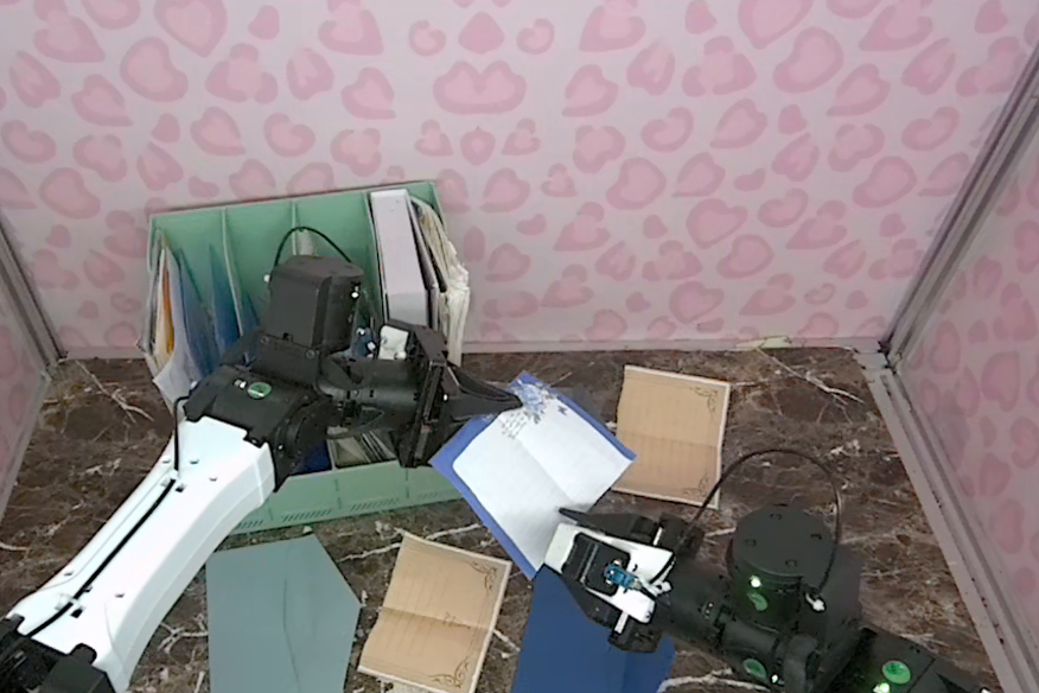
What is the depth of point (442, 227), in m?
0.991
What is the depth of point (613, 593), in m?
0.573
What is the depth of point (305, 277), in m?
0.618
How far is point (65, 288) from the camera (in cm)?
118.9
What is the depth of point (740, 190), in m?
1.090
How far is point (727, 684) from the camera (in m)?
0.927
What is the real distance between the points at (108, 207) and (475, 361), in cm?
51.1
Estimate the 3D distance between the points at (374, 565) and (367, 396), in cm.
39.5
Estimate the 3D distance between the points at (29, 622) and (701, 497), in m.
0.812
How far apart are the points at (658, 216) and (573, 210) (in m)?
0.109
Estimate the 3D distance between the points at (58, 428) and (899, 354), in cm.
115.7
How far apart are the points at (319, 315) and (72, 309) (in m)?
0.725
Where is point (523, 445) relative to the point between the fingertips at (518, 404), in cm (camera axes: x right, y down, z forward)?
0.2, 3.4, -1.7
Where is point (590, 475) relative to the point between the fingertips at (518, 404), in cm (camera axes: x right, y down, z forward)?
6.0, 6.0, 0.0
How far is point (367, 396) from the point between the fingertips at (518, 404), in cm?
14.1
